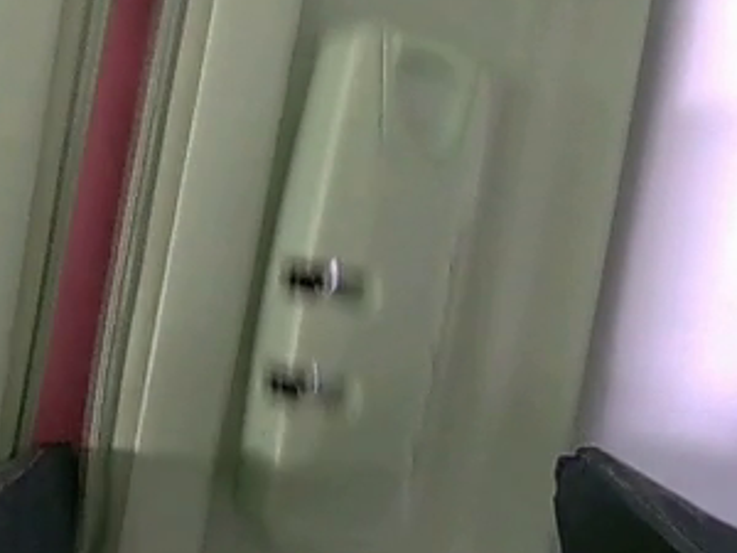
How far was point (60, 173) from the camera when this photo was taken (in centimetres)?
14.1

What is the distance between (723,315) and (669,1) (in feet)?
0.26

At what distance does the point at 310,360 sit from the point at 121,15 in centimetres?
5.8

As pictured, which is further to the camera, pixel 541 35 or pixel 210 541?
pixel 541 35

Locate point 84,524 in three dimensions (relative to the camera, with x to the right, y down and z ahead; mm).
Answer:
(-44, 38, 144)

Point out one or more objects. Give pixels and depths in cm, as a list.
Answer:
- lock block (352, 291): 15.3 cm

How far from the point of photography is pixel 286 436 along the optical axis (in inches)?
5.85

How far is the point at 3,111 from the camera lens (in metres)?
0.14

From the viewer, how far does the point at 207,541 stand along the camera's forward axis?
15.2cm

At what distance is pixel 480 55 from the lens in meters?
0.18

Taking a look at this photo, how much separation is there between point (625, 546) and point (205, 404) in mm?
66

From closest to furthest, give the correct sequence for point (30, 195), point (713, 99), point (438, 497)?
point (30, 195) < point (438, 497) < point (713, 99)

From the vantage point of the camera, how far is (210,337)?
148mm

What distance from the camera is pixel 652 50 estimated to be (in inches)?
9.48

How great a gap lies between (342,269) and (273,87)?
0.03 m

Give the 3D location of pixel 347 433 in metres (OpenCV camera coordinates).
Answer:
(-0.004, 0.025, 0.155)

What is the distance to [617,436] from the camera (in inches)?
8.83

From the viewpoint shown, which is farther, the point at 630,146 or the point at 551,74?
the point at 630,146
